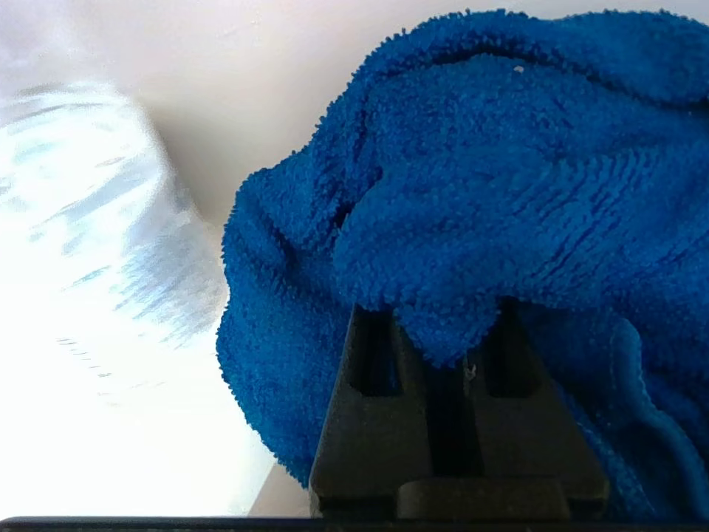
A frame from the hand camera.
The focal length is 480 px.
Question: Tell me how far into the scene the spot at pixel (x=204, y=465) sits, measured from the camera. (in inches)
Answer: roughly 8.1 in

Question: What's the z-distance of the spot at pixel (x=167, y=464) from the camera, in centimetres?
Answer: roughly 20.9 cm

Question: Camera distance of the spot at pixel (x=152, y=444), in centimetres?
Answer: roughly 21.4 cm

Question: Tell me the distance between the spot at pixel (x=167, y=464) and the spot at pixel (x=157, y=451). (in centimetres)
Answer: roughly 0.8 cm

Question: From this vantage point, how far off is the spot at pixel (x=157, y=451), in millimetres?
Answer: roughly 212 mm

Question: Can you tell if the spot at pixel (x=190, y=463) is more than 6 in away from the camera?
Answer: yes

